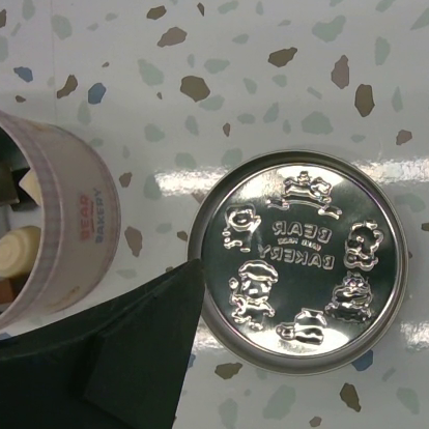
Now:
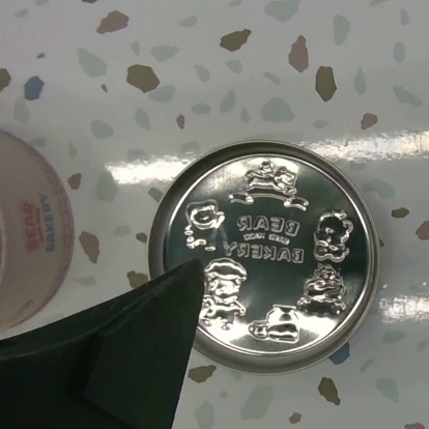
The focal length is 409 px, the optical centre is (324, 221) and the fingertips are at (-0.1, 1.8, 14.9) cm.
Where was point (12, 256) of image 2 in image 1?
[68, 243]
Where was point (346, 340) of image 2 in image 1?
[370, 347]
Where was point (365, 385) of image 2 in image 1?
[386, 395]
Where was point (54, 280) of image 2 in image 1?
[99, 269]
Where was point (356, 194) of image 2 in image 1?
[389, 205]
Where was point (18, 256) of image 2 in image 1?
[72, 244]
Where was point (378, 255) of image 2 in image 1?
[407, 266]
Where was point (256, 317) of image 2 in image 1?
[284, 319]
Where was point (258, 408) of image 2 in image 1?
[280, 409]
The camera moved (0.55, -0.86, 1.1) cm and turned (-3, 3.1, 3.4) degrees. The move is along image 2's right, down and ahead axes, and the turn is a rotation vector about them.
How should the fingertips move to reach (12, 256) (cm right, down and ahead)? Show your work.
Same point in image 1: (68, 243)
Lens distortion: small
Corrected for the turn = (68, 243) rotated by (3, -3.1, -3.4) degrees = (38, 238)
Disparity in x = 38 - 12 = 26 px
Pixels from centre = 38 - 324 = -286 px
Depth = (focal length · move right - pixels from centre · move ahead) / disparity = (409 · 0.55 - (-286) · 1.1) / 26 = (224.95 - (-314.6)) / 26 = 539.55 / 26 = 20.8 cm
Right of the camera ≈ -16.1 cm
Down from the camera ≈ 1.8 cm
From the fingertips = (right, down, depth) - fingertips = (-16.1, 1.8, 20.8) - (-0.1, 1.8, 14.9) = (-16.0, 0.0, 5.9) cm
Is that point where the fingertips would close? no
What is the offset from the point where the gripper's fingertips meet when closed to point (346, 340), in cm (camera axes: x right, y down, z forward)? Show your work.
Same point in image 1: (370, 347)
Lens distortion: small
Corrected for the turn = (370, 347) rotated by (3, -3.1, -3.4) degrees = (354, 321)
Disparity in y = 321 - 340 = -19 px
Pixels from centre = 321 - 221 = 100 px
Depth = (focal length · move down - pixels from centre · move ahead) / disparity = (409 · (-0.86) - 100 · 1.1) / (-19) = (-351.74 - 110) / (-19) = -461.74 / (-19) = 24.3 cm
Right of the camera = (x - centre x) · depth / focal length = (346 - 324) · 24.3 / 409 = 1.3 cm
Down from the camera = (y - centre y) · depth / focal length = (340 - 221) · 24.3 / 409 = 7.1 cm
From the fingertips = (right, down, depth) - fingertips = (1.3, 7.1, 24.3) - (-0.1, 1.8, 14.9) = (1.4, 5.3, 9.4) cm
Is that point where the fingertips would close? no
